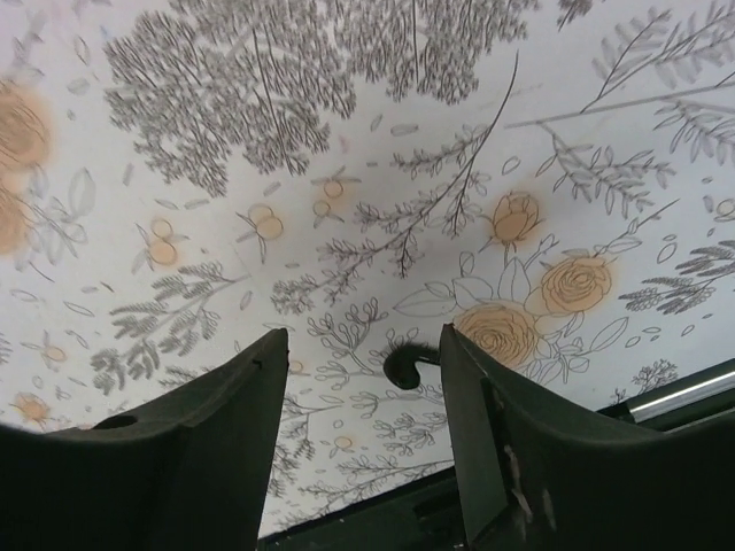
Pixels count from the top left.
<question>what is distance of pixel <373, 249> to the camera
Report lengths in cm. A rough figure will do.</question>
<answer>Close to 18 cm.</answer>
<question>I need to know which of pixel <136, 482> and pixel <54, 173> is farther from the camera.</question>
<answer>That would be pixel <54, 173>.</answer>
<question>Pixel <54, 173> to pixel <18, 242>, how far, in cm? A rough figure will do.</question>
<answer>About 4 cm, straight-line.</answer>
<question>How far into the scene is pixel <566, 340>, counting from the camera, in cm? A rough figure will do.</question>
<answer>That's 19 cm.</answer>
<question>Pixel <131, 186> is how far from the camera, in cm? A rough figure will do.</question>
<answer>It's roughly 17 cm from the lens.</answer>
